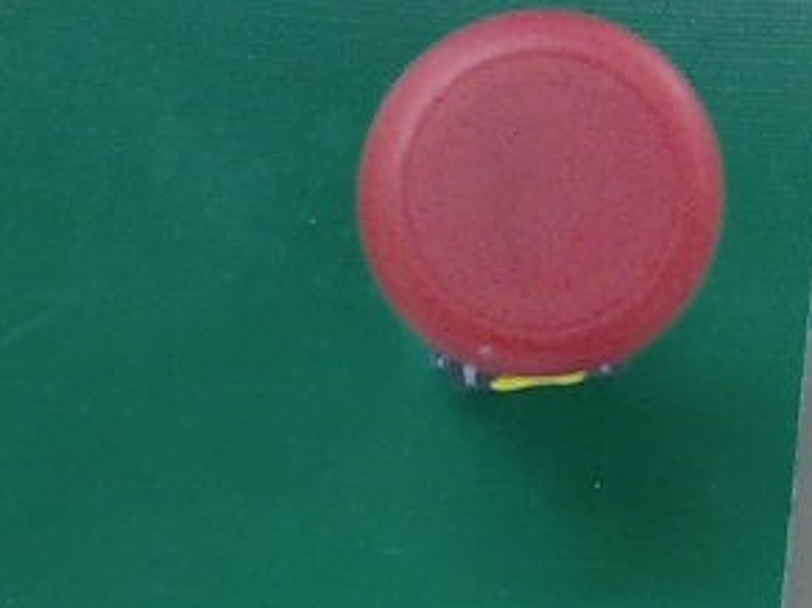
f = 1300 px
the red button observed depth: 0.154 m
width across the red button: 0.044 m
